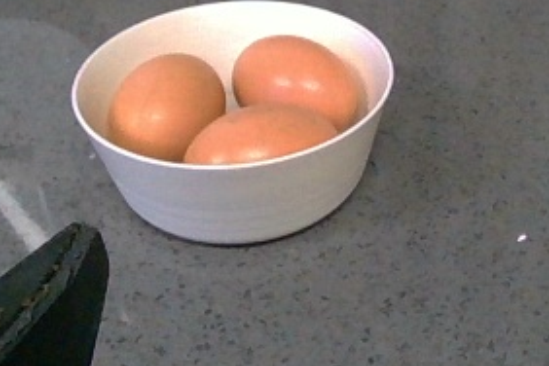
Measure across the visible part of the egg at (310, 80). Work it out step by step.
Real span ≈ 5.2 cm
Edge pixels: (237, 61), (363, 95)
Apparent span = √((363 - 237)² + (95 - 61)²) = 131 px
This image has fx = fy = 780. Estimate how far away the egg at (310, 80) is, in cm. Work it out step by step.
Depth = focal length × real span / apparent span = 780 × 5.2 / 131 = 31.0 cm
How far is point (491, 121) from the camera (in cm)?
34.1
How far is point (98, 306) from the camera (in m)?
0.100
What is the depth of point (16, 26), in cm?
42.7
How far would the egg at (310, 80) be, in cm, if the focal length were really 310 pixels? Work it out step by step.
Depth = focal length × real span / apparent span = 310 × 5.2 / 131 = 12.3 cm
